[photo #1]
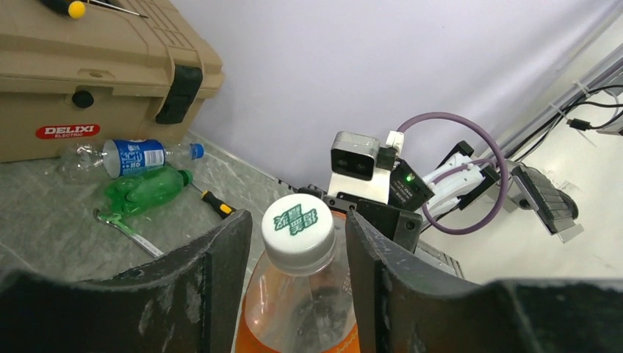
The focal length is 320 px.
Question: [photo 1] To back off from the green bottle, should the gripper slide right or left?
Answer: Right.

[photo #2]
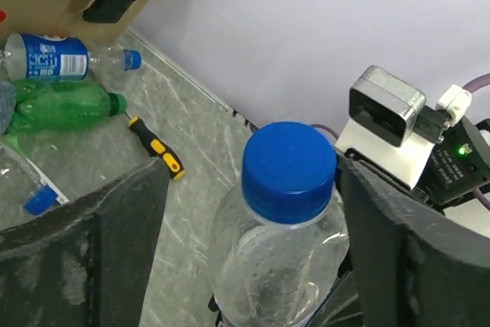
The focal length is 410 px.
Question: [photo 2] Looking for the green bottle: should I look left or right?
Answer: Left.

